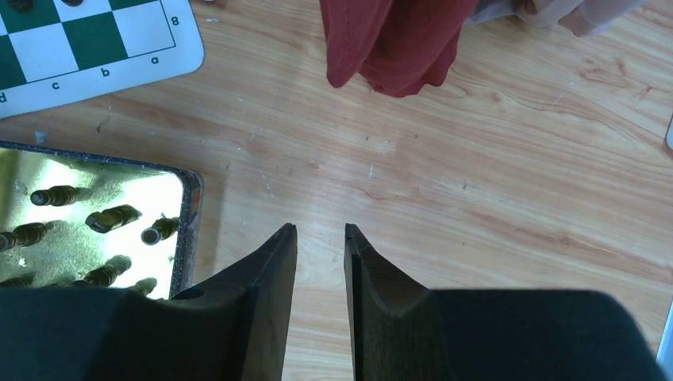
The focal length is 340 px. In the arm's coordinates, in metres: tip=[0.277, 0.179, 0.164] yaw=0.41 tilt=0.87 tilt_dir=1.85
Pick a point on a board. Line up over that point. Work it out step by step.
Board: at (92, 49)
Spot straight below the gripper: (300, 209)
Error right in the image ≈ -0.160 m
Error up in the image ≈ 0.125 m
Image right, in the arm's axes = (cos(yaw), sin(yaw)) = (cos(0.41), sin(0.41)) = (0.917, 0.399)
Image up, in the arm's axes = (-sin(yaw), cos(yaw)) = (-0.399, 0.917)
Move = error right × image right + error up × image up = -0.160 × (0.917, 0.399) + 0.125 × (-0.399, 0.917) = (-0.197, 0.051) m
New position = tip + move = (0.277, 0.179) + (-0.197, 0.051) = (0.080, 0.230) m
Distance to move = √((-0.197)² + 0.051²) = 0.203 m
Lined up to begin with (within 0.02 m)? 0.203 ≥ 0.02, so no
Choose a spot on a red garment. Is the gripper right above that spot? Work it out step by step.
Red garment: at (391, 37)
Spot straight below the gripper: (300, 209)
Error right in the image ≈ 0.038 m
Error up in the image ≈ 0.094 m
Image right, in the arm's axes = (cos(yaw), sin(yaw)) = (cos(0.41), sin(0.41)) = (0.917, 0.399)
Image up, in the arm's axes = (-sin(yaw), cos(yaw)) = (-0.399, 0.917)
Move = error right × image right + error up × image up = 0.038 × (0.917, 0.399) + 0.094 × (-0.399, 0.917) = (-0.003, 0.101) m
New position = tip + move = (0.277, 0.179) + (-0.003, 0.101) = (0.274, 0.280) m
Distance to move = √((-0.003)² + 0.101²) = 0.101 m
Lined up (within 0.02 m)? 0.101 ≥ 0.02, so no
